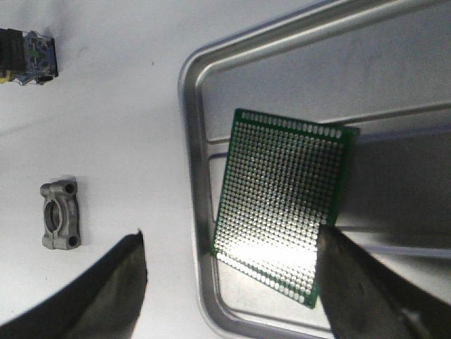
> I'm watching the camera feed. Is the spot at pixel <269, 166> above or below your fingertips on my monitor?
Above.
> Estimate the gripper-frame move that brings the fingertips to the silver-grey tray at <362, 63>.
Right 5.1 cm / up 5.8 cm / forward 4.4 cm.
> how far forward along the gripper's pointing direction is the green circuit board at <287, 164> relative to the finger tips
4.9 cm.
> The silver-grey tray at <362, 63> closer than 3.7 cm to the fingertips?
No.
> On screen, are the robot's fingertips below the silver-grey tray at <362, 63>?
Yes.
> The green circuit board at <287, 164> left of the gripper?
No.
